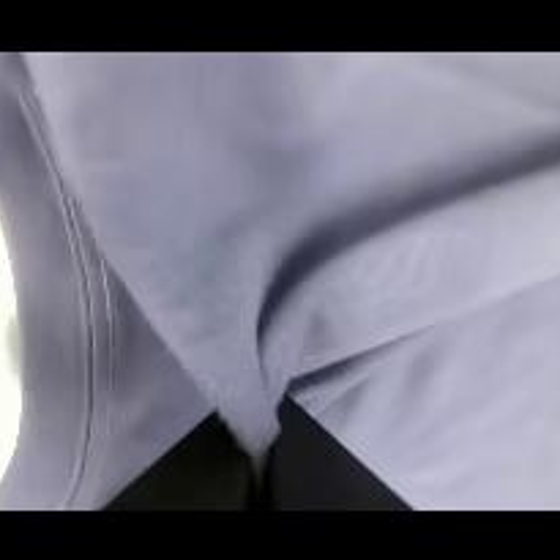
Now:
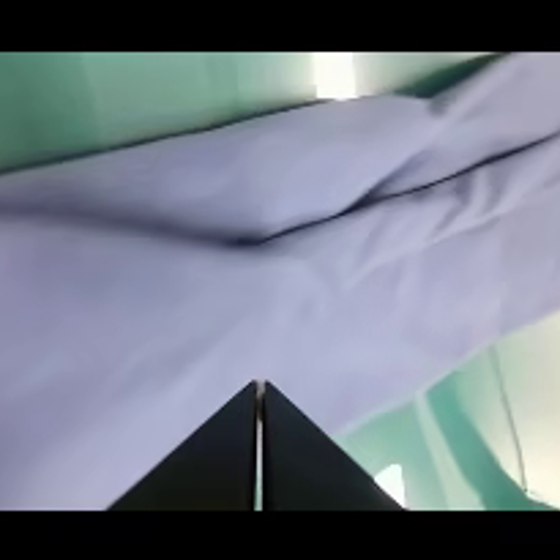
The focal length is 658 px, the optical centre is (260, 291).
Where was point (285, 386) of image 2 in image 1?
out of view
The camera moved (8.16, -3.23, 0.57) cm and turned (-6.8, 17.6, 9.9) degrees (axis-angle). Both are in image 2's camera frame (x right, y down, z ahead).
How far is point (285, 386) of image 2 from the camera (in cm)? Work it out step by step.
Match in image 1: out of view, so can't triangulate
Depth ~ 33.3 cm
